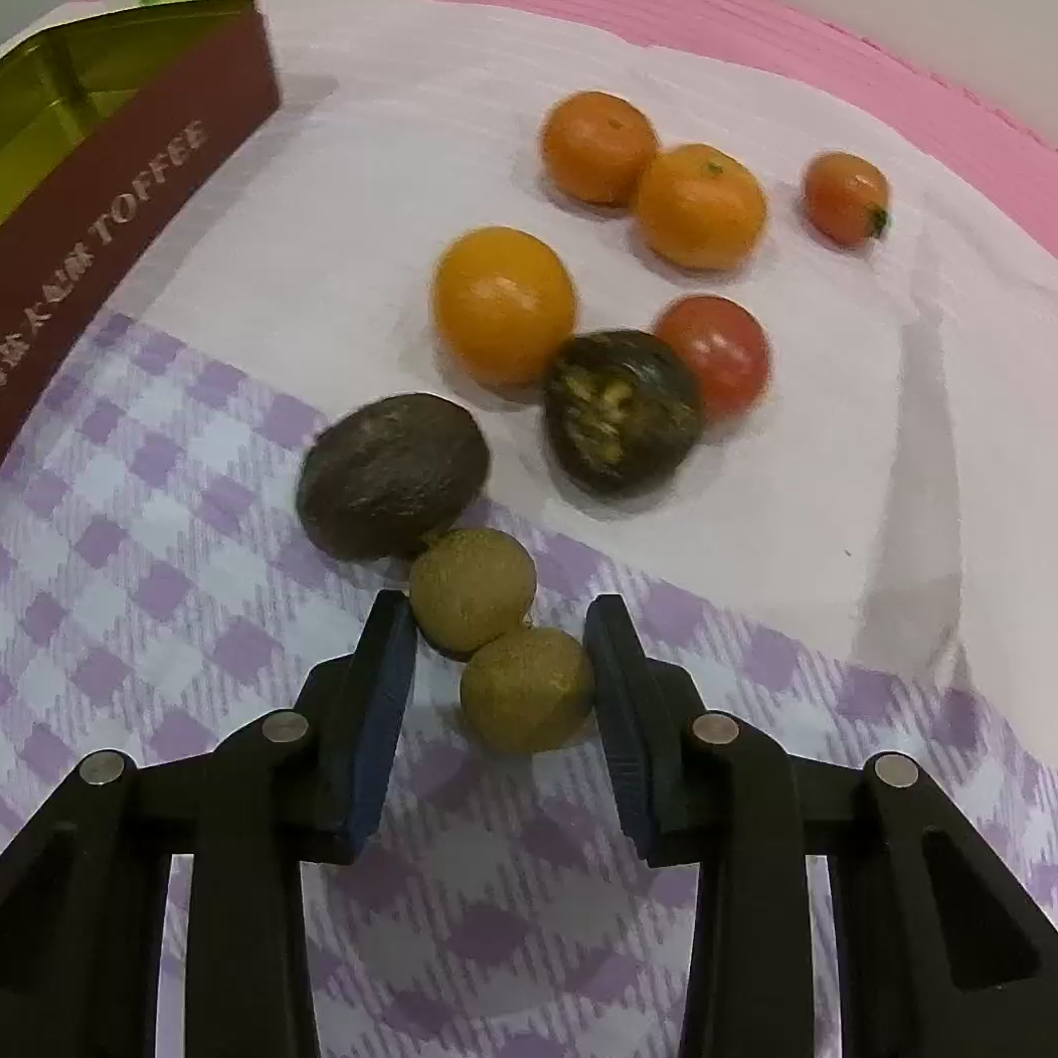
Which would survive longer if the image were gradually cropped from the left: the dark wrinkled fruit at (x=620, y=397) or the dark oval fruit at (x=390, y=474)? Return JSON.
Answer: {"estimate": "the dark wrinkled fruit"}
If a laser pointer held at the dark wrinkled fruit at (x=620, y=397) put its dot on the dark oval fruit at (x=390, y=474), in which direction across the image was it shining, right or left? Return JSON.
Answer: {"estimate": "left"}
